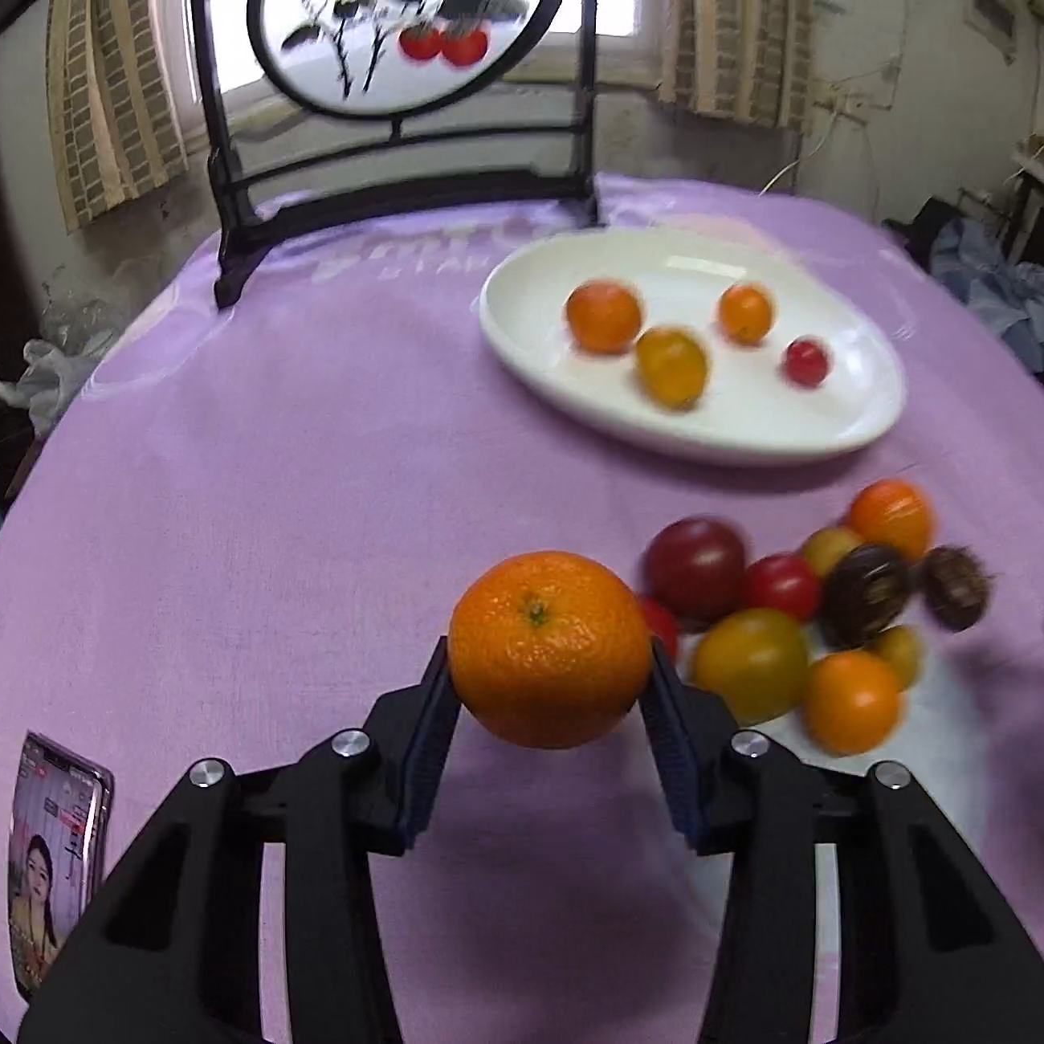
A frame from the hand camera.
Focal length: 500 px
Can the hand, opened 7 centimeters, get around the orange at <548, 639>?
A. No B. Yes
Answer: B
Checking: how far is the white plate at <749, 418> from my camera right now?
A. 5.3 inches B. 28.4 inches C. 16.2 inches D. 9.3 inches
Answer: D
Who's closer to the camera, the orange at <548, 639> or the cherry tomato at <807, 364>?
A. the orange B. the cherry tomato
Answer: A
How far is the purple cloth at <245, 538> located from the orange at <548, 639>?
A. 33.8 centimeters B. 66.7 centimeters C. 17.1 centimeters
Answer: C
